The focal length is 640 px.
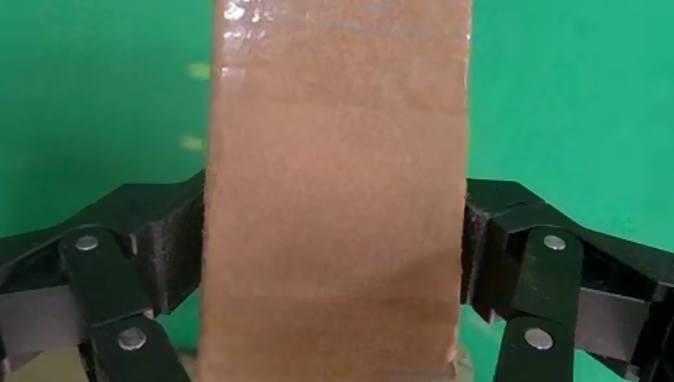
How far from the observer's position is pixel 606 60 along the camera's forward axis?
21.78 inches

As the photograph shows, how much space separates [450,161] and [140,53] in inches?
14.79

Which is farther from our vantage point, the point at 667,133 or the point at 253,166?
the point at 667,133

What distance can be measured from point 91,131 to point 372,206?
37.3 centimetres

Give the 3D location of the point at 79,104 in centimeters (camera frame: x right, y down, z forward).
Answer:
(-18.7, -6.3, 44.4)

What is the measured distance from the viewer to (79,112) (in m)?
0.444

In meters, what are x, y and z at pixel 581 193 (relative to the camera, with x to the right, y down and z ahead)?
(0.202, 0.001, 0.549)

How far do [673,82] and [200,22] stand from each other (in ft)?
1.347

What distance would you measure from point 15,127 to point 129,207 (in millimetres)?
372

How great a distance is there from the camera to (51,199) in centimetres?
44.4

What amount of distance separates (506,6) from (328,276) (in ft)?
1.506

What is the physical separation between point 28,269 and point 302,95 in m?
0.057

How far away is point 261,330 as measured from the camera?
0.417 ft

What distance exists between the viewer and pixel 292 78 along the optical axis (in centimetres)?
11.9

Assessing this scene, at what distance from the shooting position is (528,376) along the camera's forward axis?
8.8cm

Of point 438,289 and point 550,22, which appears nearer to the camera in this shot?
point 438,289

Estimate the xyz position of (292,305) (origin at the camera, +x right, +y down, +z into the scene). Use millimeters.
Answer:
(-9, 22, 127)

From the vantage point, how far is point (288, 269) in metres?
0.125

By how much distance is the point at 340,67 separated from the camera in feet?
0.392

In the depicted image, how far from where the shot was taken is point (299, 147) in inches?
4.78
